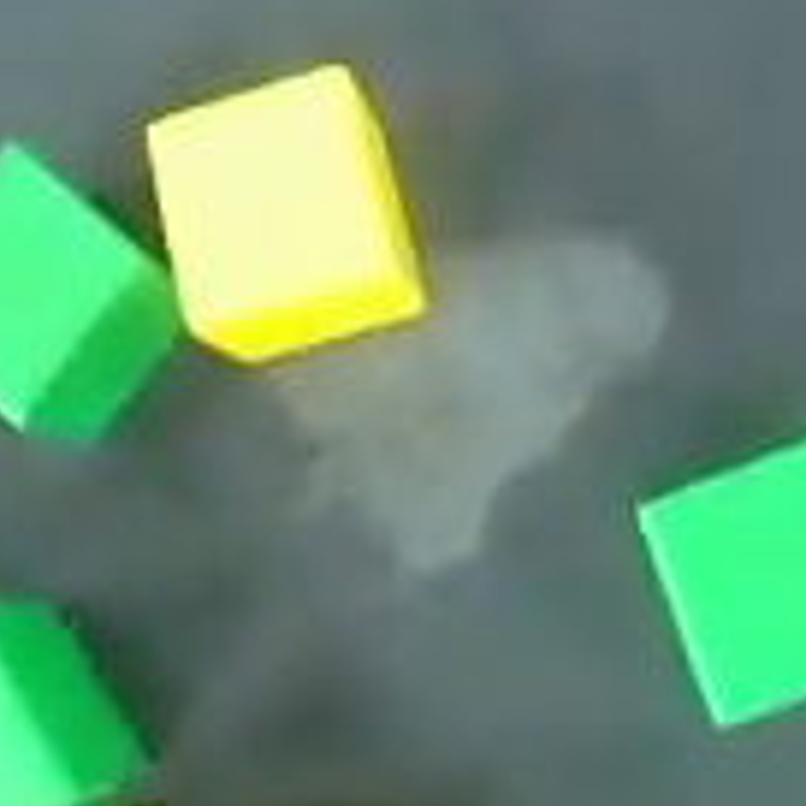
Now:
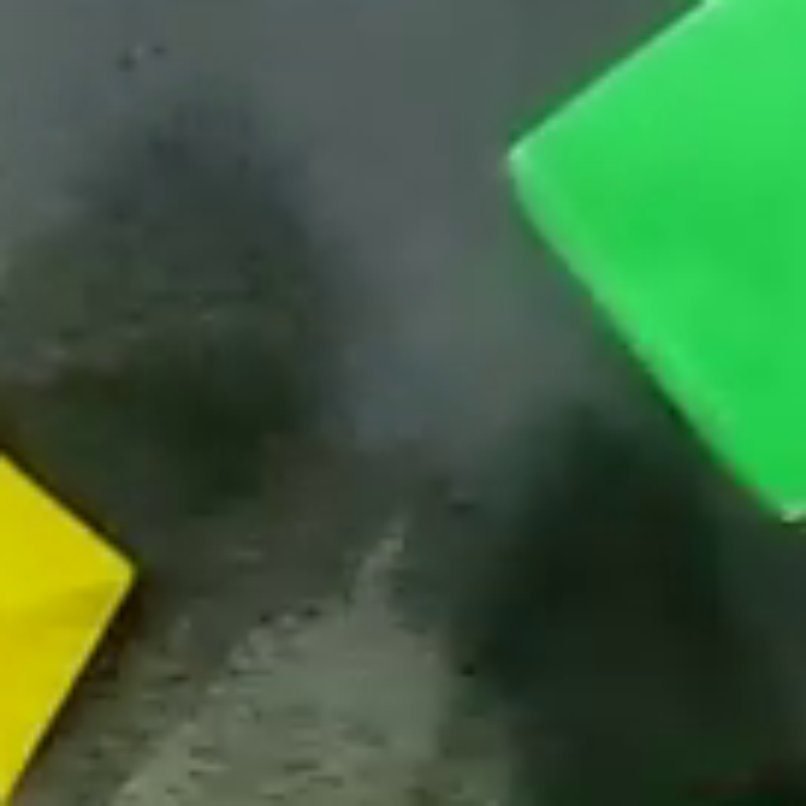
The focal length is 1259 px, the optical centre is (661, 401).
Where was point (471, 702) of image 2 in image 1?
out of view
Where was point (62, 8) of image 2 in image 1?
out of view
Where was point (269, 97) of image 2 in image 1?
out of view
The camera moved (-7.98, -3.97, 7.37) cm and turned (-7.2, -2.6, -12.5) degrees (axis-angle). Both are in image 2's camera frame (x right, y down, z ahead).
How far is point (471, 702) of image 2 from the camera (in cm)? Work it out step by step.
In image 1: out of view, so can't triangulate
Estimated depth ≈ 10.4 cm
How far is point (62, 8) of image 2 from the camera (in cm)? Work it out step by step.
In image 1: out of view, so can't triangulate
Estimated depth ≈ 10.4 cm
